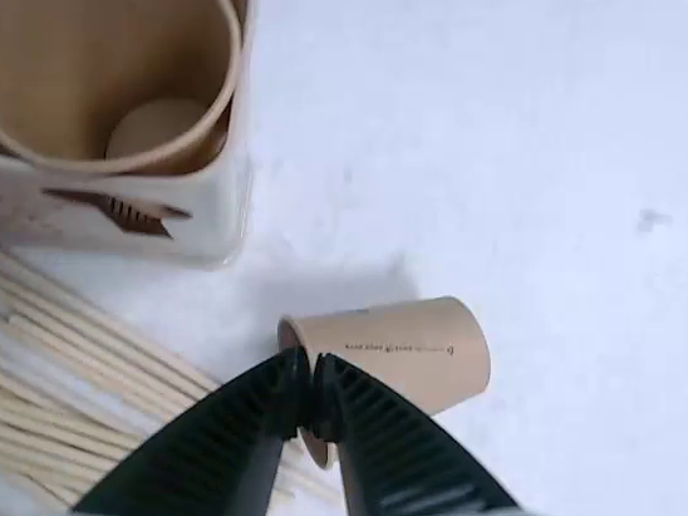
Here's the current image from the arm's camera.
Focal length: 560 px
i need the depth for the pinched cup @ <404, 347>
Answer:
23.6 cm
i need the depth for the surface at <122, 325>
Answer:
28.4 cm
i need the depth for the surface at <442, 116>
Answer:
34.0 cm
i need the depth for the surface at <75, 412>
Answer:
27.2 cm
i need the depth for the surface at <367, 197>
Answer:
32.3 cm
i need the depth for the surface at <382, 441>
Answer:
10.1 cm
